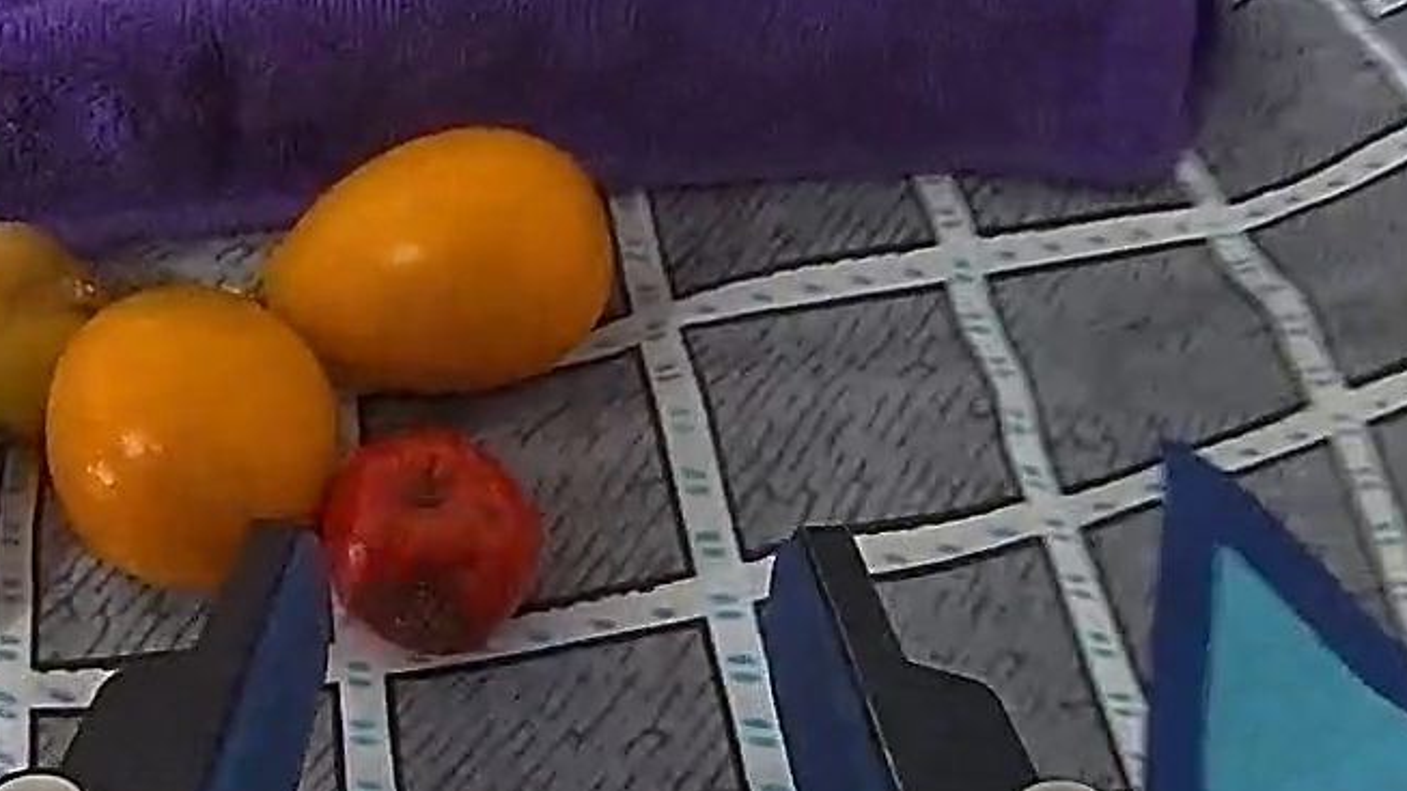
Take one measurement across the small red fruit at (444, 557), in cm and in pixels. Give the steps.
True span ≈ 2.4 cm
Edges: (348, 461), (508, 621)
Span in the image = sqrt((508 - 348)^2 + (621 - 461)^2) = 226 px
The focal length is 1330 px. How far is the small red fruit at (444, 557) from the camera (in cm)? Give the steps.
Depth = focal length * true span / span in the image = 1330 * 2.4 / 226 = 14.1 cm
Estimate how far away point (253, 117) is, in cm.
16.6
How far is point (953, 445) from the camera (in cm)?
15.4
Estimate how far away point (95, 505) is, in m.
0.137
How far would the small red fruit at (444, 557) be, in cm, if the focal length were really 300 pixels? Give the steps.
Depth = focal length * true span / span in the image = 300 * 2.4 / 226 = 3.2 cm
